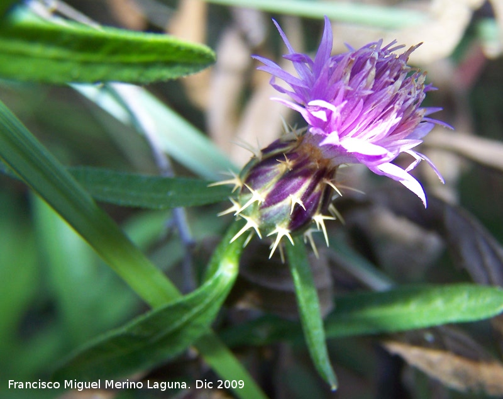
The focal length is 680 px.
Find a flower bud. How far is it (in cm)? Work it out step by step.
Pixel: (284, 190)
Opposite edges: (250, 238), (315, 146)
Apparent size = √((315 − 250)² + (238 − 146)²) = 113 px
True size ≈ 1.3 cm
Depth = focal length × true size ÷ apparent size = 680 × 1.3 ÷ 113 = 7.8 cm
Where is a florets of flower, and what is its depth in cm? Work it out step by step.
Pixel: (360, 104)
Opposite edges: (275, 24), (441, 177)
Apparent size = √((441 − 275)² + (177 − 24)²) = 226 px
True size ≈ 2.6 cm
Depth = focal length × true size ÷ apparent size = 680 × 2.6 ÷ 226 = 7.8 cm
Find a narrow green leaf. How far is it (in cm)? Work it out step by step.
Pixel: (158, 326)
Opposite edges: (56, 379), (241, 249)
Apparent size = √((241 − 56)² + (379 − 249)²) = 226 px
True size ≈ 2.8 cm
Depth = focal length × true size ÷ apparent size = 680 × 2.8 ÷ 226 = 8.4 cm
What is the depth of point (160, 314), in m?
0.082
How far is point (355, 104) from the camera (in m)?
0.076
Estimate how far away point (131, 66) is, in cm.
7.0
